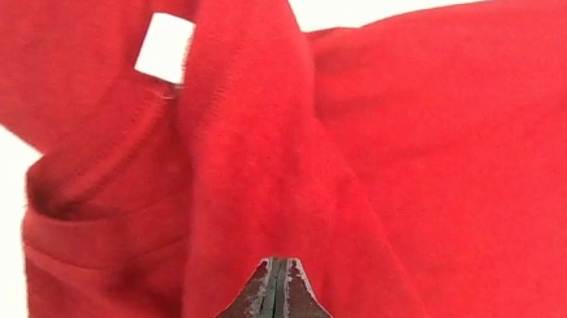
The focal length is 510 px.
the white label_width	2 centimetres
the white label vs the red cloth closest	the white label
